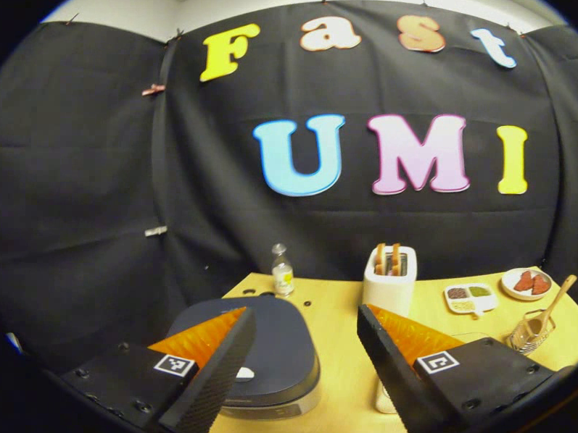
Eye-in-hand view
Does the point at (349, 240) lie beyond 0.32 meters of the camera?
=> yes
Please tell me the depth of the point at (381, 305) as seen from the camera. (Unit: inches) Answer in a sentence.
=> The depth of the point at (381, 305) is 19.5 inches.
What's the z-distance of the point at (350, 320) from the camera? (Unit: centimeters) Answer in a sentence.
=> The camera sees the point at (350, 320) at a depth of 54.5 centimeters.
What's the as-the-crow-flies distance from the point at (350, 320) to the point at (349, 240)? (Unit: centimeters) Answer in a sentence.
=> The actual distance between the point at (350, 320) and the point at (349, 240) is close to 33.2 centimeters.
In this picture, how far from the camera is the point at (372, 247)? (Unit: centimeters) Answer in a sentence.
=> Seen from the camera, the point at (372, 247) lies at a depth of 77.0 centimeters.
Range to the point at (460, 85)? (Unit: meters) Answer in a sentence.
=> The point at (460, 85) appears at a camera distance of 0.526 meters.
